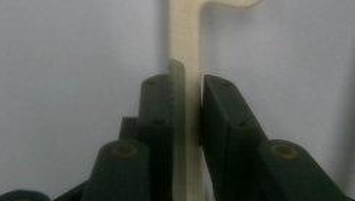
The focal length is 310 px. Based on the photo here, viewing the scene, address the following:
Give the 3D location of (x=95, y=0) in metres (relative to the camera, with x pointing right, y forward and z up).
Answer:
(-0.032, 0.119, 0.039)

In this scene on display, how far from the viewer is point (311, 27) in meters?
0.125

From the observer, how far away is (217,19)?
4.47 inches

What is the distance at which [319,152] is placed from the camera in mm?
129

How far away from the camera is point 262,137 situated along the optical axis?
73 millimetres

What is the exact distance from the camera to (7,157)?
0.402ft

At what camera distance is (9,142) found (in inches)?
4.81

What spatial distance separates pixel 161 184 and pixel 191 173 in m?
0.023

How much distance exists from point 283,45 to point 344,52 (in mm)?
24

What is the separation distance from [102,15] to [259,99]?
7.0 cm

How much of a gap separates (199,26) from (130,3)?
0.037 meters

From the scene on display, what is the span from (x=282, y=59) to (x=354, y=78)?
3.0 cm

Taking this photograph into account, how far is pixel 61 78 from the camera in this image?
121mm

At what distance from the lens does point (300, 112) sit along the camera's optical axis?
5.01 inches

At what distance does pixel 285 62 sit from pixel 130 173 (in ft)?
0.287

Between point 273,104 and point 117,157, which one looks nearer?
point 117,157

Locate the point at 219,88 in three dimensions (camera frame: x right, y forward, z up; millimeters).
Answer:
(12, 90, 4)

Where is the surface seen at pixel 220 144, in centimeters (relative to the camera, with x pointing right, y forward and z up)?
(1.0, 7.8, -1.1)

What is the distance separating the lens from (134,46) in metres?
0.122

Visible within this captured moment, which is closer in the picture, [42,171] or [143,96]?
[143,96]
